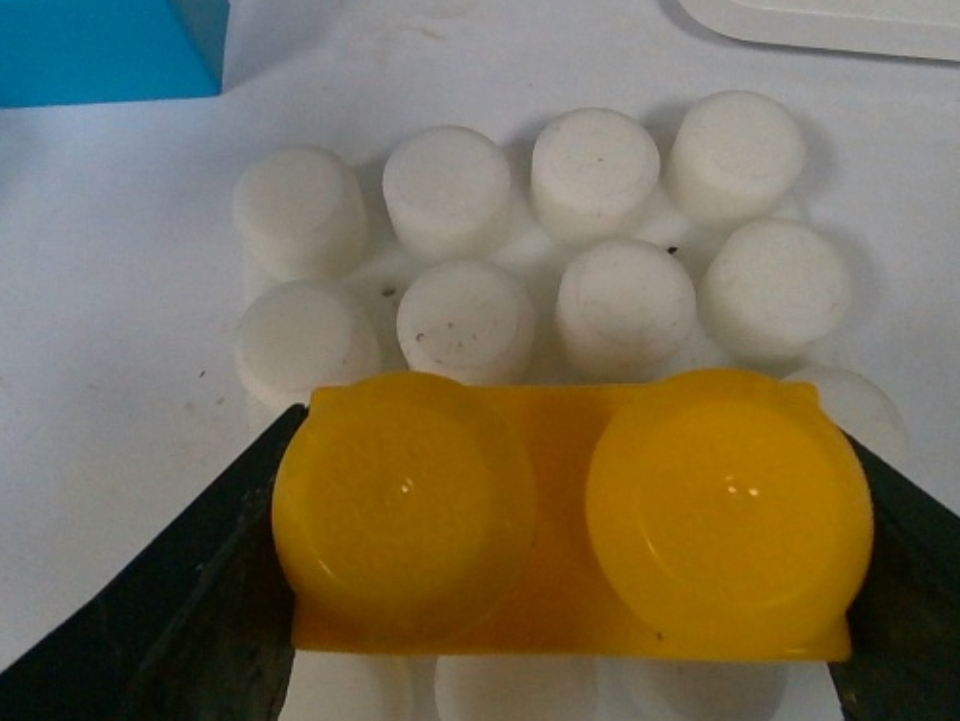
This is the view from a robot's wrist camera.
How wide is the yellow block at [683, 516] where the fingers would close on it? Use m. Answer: 0.029 m or so.
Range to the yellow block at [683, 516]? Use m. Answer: About 0.069 m from the camera.
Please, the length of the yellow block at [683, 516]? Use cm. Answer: I make the yellow block at [683, 516] about 5.6 cm.
